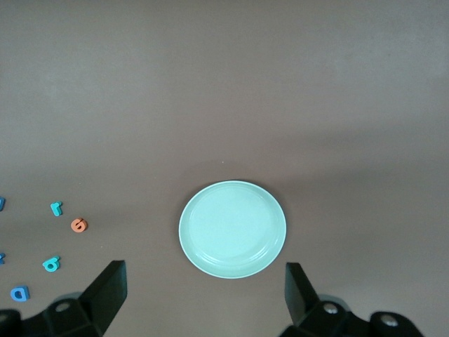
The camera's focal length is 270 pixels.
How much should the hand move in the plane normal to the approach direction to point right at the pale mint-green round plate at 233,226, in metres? You'd move 0.028 m to the right and 0.089 m down.
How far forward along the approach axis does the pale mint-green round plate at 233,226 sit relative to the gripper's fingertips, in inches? Approximately 13.7 in.
